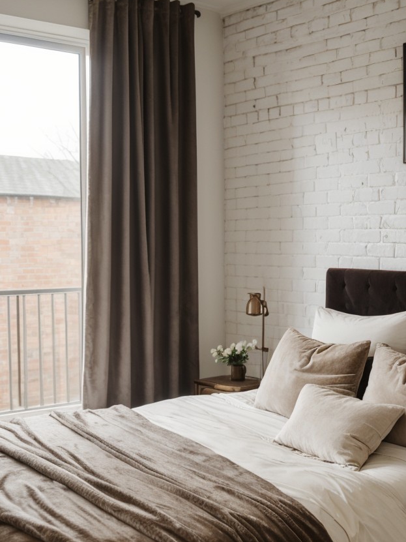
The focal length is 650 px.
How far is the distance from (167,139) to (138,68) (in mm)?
494

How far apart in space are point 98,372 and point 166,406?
82 centimetres

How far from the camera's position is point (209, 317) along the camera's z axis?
4703mm

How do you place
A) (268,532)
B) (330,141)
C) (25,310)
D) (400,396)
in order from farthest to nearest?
(25,310), (330,141), (400,396), (268,532)

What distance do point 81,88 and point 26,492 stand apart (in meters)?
2.87

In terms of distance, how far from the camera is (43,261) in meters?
4.42

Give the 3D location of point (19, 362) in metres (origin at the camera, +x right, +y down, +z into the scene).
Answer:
(-1.34, 0.67, 4.74)

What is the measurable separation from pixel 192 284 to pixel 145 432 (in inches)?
69.1

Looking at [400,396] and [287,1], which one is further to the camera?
[287,1]

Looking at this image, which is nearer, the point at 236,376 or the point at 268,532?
the point at 268,532

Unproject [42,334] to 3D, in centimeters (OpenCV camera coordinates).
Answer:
(-119, 47, 481)

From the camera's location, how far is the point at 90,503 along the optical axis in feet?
6.78

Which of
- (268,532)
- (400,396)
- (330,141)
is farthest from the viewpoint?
(330,141)

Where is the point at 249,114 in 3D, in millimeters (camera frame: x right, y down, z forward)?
(328, -1095, 4504)

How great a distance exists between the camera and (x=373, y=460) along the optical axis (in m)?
2.52

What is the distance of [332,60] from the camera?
3.92 metres

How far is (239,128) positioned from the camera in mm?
4592

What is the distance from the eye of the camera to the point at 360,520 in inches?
84.9

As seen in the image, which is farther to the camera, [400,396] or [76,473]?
[400,396]

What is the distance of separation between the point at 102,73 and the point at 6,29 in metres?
0.65

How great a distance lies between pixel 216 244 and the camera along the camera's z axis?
472 cm

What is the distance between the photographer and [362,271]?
365 cm

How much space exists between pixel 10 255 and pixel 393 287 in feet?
8.11
